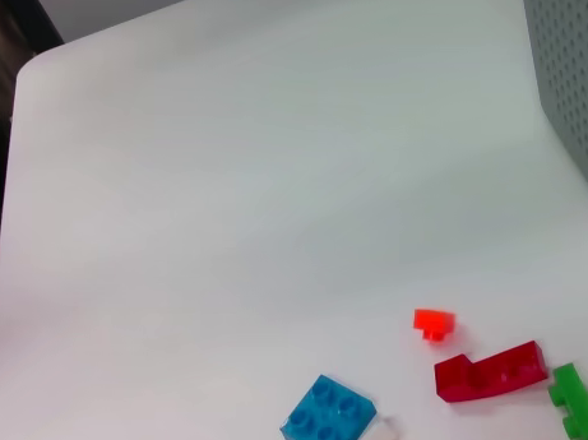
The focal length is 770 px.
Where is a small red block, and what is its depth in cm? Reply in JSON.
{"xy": [434, 323], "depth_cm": 37.1}
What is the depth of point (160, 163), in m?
0.530
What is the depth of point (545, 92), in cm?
44.1
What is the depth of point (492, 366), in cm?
35.1
